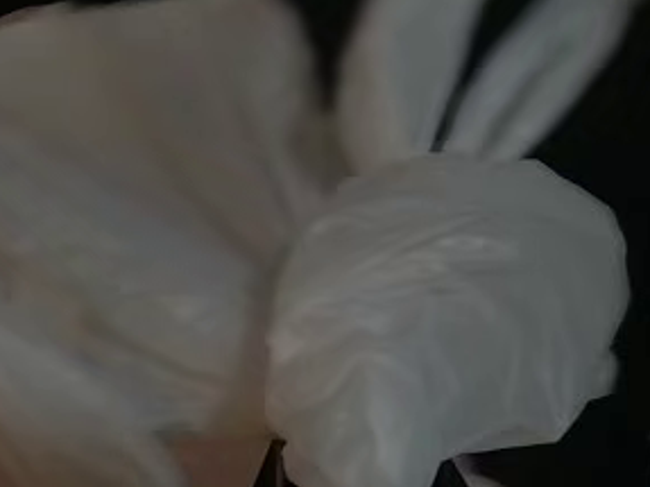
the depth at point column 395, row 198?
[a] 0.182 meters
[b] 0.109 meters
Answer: b
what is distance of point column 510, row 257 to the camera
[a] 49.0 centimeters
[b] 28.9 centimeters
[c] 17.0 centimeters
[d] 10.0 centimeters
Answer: d
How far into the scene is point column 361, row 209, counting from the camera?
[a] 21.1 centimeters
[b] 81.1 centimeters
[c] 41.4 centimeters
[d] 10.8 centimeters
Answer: d
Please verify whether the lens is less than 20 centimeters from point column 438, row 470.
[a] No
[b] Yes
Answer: b
